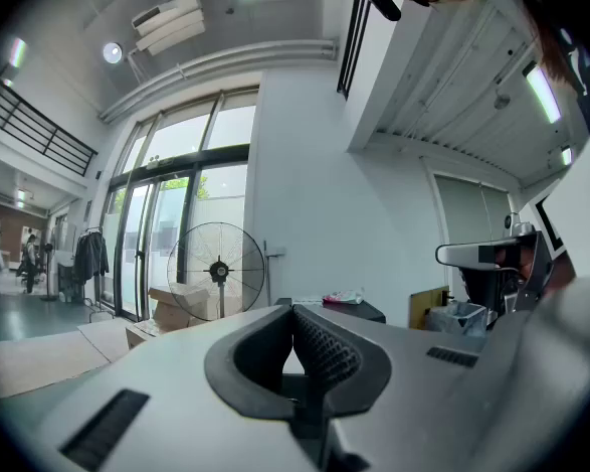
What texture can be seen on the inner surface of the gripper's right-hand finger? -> It has a bumpy, grid-like texture of small raised patches.
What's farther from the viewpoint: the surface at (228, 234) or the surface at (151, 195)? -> That's the surface at (151, 195).
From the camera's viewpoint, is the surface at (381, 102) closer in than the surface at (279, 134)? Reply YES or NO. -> YES.
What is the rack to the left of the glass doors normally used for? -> It is normally used for hanging clothes.
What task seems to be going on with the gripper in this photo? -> No clear task is under way, as the gripper doesn't appear to be holding anything.
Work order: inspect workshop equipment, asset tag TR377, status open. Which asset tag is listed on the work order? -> The work order lists asset tag TR377.
